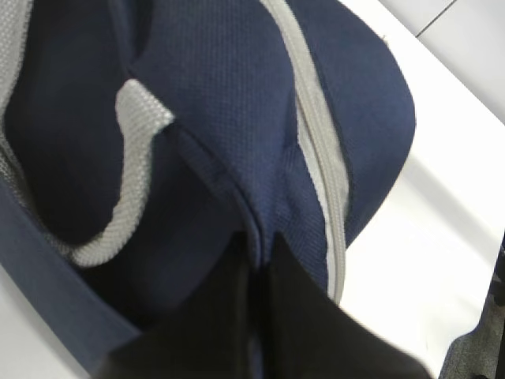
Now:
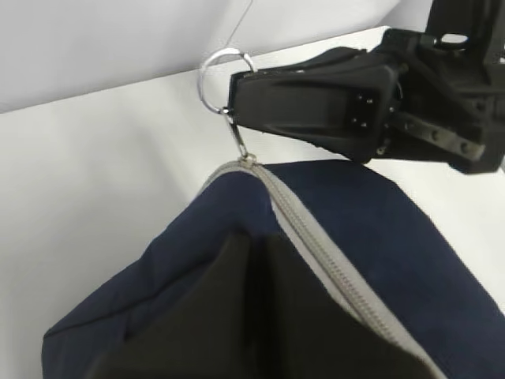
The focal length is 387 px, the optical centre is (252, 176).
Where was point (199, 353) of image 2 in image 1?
on the gripper
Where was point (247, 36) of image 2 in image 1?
out of view
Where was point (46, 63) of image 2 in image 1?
out of view
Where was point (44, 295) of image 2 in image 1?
out of view
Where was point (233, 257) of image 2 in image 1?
on the gripper
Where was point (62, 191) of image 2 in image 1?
out of view
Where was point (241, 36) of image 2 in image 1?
out of view
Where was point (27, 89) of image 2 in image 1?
out of view
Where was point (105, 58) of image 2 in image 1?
out of view
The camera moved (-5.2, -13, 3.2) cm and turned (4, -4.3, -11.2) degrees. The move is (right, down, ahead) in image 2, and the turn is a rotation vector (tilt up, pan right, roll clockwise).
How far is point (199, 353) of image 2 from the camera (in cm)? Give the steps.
Same point in image 1: it moves with the camera, so can't triangulate
Depth by eye ~ 5.9 cm
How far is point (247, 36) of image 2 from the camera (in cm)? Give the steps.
Same point in image 1: out of view, so can't triangulate
Depth by eye ~ 53.0 cm
